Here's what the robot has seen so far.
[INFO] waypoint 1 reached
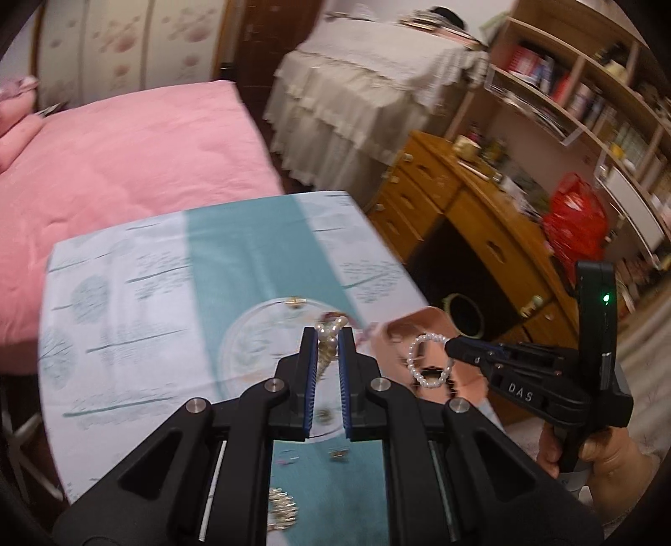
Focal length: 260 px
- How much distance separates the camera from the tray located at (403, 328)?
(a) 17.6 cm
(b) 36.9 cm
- b
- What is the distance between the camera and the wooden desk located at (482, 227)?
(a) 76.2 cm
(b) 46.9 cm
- a
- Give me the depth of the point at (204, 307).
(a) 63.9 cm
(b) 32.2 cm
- b
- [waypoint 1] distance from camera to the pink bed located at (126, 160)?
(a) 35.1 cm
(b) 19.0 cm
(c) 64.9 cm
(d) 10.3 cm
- c
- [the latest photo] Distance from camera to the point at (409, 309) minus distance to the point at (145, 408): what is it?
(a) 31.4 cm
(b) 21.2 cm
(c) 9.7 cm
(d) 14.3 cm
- b
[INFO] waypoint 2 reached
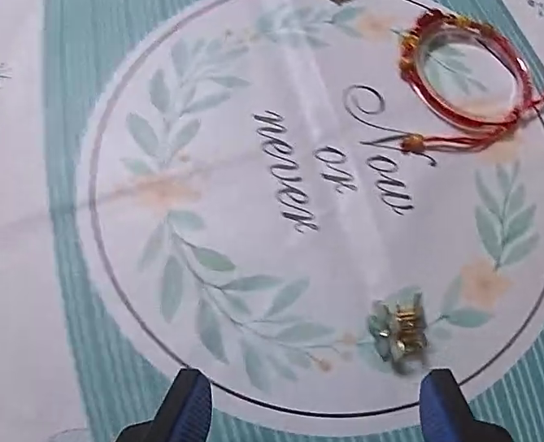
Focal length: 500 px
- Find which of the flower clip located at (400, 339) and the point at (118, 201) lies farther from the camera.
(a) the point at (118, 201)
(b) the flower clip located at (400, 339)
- a
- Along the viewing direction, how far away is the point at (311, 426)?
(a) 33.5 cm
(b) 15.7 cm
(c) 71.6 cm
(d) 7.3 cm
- b
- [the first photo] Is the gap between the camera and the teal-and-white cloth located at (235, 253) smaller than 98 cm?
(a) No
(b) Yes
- b
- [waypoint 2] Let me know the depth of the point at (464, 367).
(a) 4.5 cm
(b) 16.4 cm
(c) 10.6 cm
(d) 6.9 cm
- b
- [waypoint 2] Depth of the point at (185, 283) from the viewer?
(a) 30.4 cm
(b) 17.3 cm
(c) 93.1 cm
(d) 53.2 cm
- b
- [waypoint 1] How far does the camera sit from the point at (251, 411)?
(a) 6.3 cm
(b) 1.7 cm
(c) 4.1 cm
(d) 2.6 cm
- a
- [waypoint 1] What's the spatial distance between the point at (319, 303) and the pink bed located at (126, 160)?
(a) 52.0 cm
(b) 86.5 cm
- b
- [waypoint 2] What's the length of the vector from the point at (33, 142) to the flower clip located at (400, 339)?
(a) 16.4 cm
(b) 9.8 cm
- a
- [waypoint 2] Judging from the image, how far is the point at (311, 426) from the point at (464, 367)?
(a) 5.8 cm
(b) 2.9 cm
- a
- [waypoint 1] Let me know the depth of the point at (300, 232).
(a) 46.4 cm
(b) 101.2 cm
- a
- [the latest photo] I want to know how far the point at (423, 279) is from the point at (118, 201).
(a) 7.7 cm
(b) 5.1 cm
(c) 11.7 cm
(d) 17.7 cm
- c
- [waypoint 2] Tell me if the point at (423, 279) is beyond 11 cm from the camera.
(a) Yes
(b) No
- a
